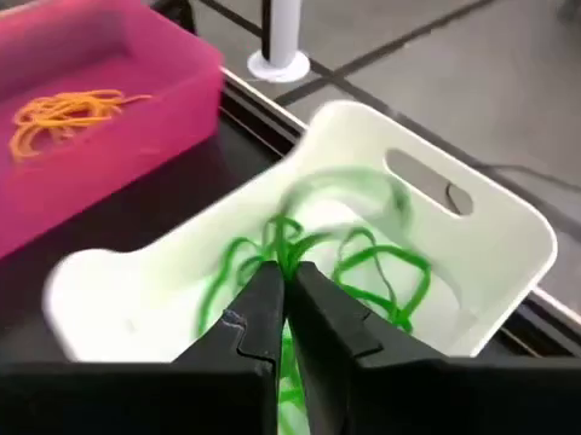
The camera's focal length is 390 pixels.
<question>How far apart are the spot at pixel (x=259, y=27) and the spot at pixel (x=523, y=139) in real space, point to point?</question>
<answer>139.9 cm</answer>
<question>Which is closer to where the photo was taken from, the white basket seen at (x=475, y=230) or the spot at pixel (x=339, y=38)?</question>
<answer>the white basket seen at (x=475, y=230)</answer>
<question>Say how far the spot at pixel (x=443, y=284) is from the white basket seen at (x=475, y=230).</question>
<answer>4.5 cm</answer>
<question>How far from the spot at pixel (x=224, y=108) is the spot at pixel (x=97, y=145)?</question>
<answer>13.2 cm</answer>
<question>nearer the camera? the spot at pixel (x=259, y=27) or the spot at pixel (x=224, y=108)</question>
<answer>the spot at pixel (x=224, y=108)</answer>
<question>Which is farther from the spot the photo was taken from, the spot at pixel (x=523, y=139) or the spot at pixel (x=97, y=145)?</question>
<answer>the spot at pixel (x=523, y=139)</answer>
